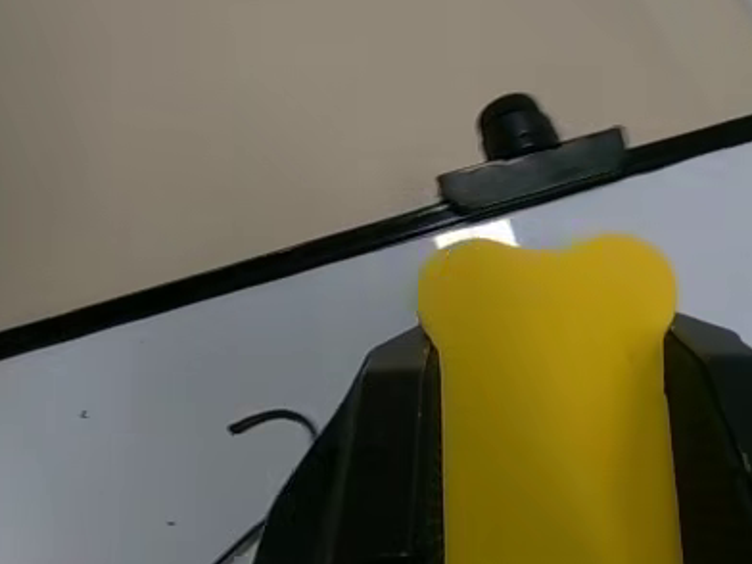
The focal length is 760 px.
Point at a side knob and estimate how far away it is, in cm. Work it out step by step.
Location: (518, 125)
Edge pixels: (481, 133), (548, 116)
Apparent size = sqrt((548 - 481)^2 + (133 - 116)^2) = 69 px
Physical size: about 1.2 cm
Depth = focal length * physical size / apparent size = 760 * 1.2 / 69 = 13.2 cm
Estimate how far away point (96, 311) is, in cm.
12.0
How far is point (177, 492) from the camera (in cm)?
10.7
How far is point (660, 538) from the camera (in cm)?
8.3
